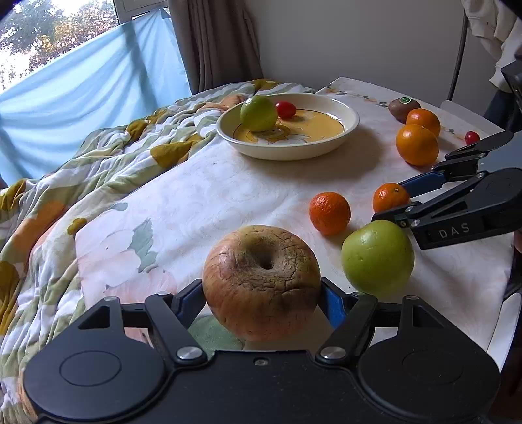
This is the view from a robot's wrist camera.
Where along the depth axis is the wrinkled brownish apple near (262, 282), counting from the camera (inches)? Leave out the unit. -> 4.4
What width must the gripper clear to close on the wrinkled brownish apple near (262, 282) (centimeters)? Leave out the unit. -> 6.1
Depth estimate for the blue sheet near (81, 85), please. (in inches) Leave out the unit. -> 33.9
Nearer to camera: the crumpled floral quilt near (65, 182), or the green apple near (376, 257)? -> green apple
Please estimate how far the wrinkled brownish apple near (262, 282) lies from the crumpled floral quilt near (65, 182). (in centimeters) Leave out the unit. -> 79.7
